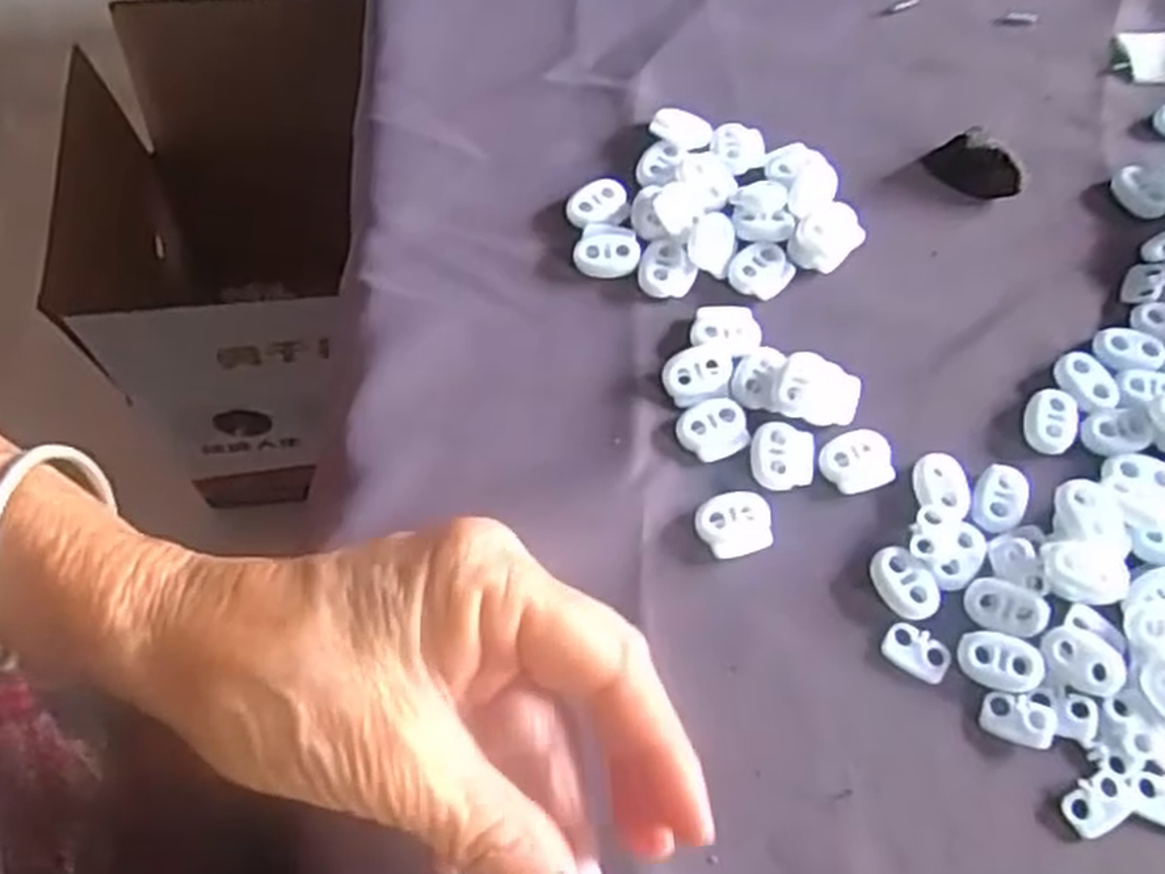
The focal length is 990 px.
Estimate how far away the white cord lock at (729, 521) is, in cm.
29.6
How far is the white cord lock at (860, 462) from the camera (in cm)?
30.5
